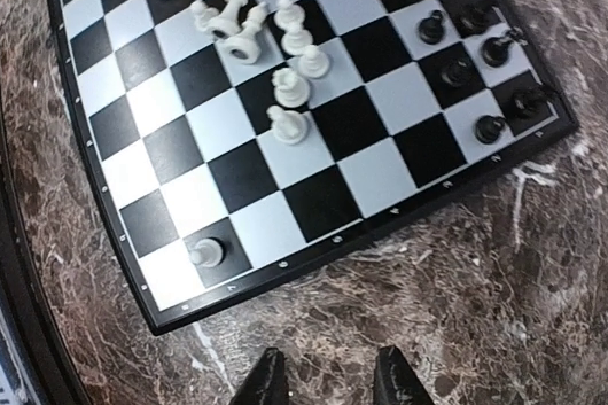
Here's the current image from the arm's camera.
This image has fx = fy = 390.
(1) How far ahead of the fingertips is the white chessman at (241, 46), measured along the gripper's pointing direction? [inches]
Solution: 5.5 in.
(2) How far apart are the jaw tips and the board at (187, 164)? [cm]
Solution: Around 14.9 cm, I'd say.
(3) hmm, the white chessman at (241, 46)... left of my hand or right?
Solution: Left, I think.
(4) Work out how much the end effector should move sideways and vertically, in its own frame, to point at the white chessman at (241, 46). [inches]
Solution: Shift 1.8 in to the left and 2.3 in up.
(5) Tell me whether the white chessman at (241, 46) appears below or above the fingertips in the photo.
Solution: In the photo, the white chessman at (241, 46) is above the fingertips.
